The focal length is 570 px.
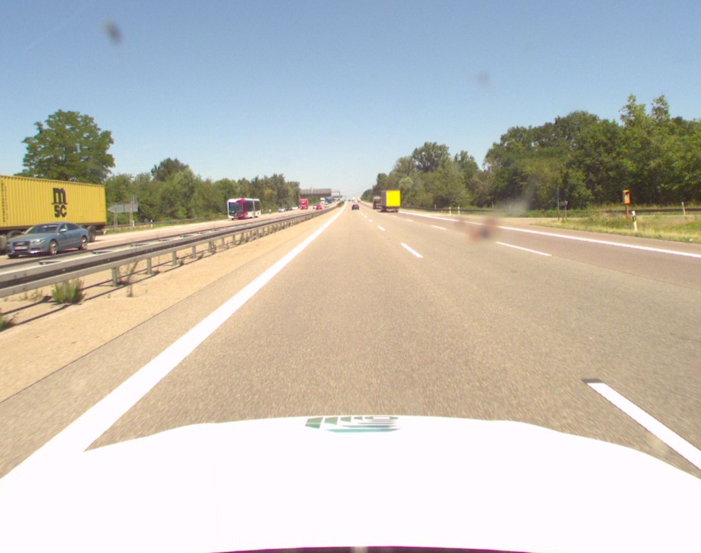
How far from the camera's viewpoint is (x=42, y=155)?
251ft

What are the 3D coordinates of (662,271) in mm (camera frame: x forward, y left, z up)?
(12507, -6718, 145)

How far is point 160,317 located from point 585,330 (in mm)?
5580

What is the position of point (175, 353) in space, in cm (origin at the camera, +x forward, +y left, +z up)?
(636, 190, -80)

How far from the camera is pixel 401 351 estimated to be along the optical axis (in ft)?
19.8

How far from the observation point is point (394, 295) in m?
9.73

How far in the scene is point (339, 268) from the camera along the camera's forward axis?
13.9m

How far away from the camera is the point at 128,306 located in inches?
358

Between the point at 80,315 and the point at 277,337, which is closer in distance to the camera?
the point at 277,337

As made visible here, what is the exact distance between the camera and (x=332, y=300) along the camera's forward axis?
9.25 metres

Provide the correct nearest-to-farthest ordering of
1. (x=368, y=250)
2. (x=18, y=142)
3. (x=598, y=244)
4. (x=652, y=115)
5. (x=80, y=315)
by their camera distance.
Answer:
(x=80, y=315), (x=368, y=250), (x=598, y=244), (x=652, y=115), (x=18, y=142)

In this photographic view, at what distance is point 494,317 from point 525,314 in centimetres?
50

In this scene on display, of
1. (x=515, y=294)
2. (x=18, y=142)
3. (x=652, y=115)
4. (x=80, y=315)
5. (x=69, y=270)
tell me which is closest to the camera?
(x=80, y=315)

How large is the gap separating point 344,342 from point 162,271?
8.61 m

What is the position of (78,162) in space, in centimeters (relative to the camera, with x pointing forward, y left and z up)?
(7800, 3805, 1576)

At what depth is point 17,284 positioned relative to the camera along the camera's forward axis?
7.68 meters

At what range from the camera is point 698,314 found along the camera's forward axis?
7.88 m

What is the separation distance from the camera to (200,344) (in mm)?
6588

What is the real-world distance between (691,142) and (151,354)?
72350 mm

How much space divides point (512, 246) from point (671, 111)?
6006cm

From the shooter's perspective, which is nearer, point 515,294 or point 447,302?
point 447,302

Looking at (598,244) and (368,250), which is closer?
(368,250)

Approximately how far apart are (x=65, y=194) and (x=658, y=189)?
64.9 m
